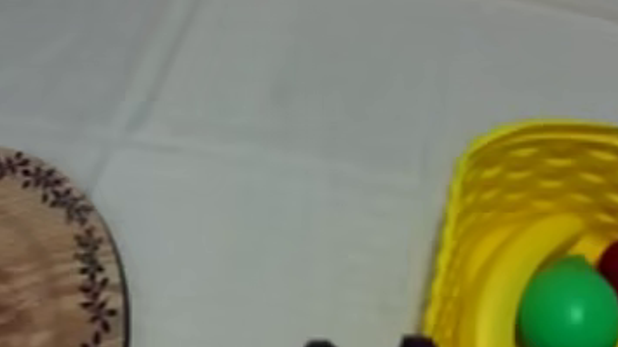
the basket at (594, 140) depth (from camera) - 14 inches.
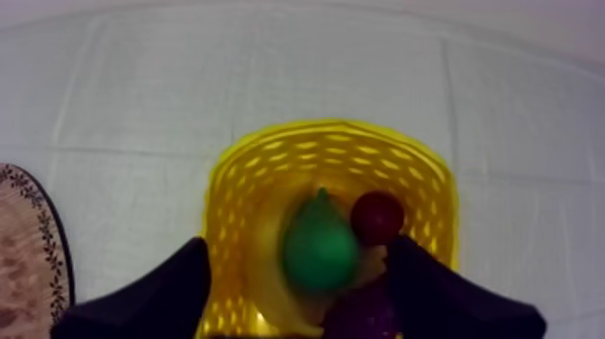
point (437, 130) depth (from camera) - 14 inches.
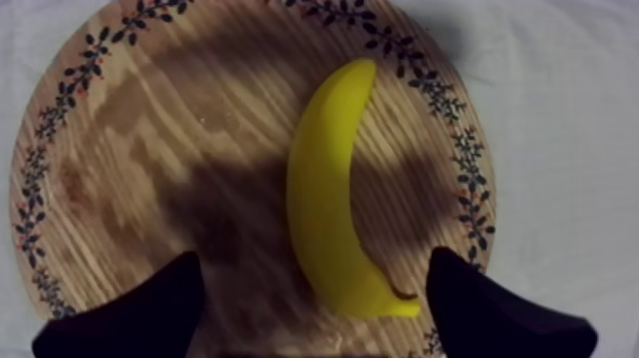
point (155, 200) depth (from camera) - 7 inches.
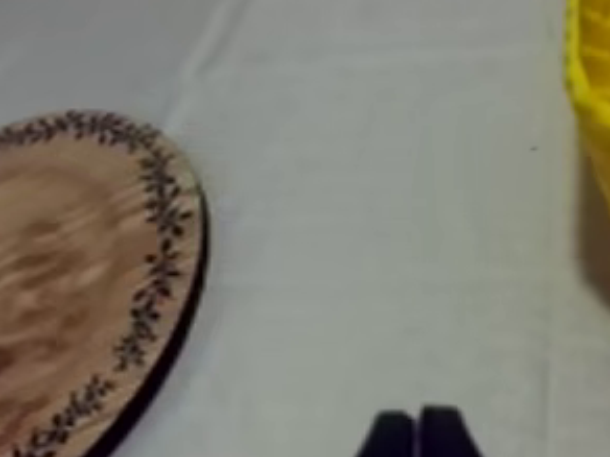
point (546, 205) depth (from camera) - 14 inches.
